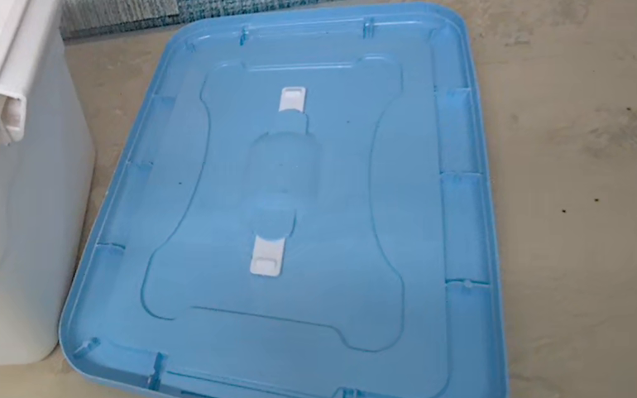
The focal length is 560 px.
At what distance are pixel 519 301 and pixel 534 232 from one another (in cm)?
4.7

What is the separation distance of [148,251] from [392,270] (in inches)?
6.07

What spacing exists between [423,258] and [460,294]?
0.026 meters

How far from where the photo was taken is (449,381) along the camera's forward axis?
1.084 feet

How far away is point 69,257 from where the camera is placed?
14.08 inches

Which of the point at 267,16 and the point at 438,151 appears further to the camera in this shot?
the point at 267,16

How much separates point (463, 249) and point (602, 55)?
0.194 metres

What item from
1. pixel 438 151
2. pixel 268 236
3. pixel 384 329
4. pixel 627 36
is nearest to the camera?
pixel 384 329

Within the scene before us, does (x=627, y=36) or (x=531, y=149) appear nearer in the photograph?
(x=531, y=149)

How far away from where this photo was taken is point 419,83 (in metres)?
0.461

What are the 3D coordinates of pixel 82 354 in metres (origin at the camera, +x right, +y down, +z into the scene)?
(-0.146, 0.093, 0.334)

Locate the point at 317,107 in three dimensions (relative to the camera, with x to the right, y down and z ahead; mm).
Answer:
(-5, -66, 454)

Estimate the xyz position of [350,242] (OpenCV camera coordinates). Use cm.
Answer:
(1.5, 2.5, 38.0)

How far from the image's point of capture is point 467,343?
13.46 inches

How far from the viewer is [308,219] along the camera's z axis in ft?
1.288

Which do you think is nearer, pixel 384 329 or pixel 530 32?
pixel 384 329

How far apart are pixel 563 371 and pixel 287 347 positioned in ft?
0.432

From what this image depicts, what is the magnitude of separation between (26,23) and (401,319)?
0.259 metres

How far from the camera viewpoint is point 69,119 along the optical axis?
1.189ft

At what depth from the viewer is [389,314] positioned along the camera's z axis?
35.4 cm

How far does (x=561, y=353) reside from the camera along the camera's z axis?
347 mm

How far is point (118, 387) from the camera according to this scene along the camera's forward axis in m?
0.315

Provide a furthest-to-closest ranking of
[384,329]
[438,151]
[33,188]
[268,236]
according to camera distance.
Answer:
1. [438,151]
2. [268,236]
3. [384,329]
4. [33,188]
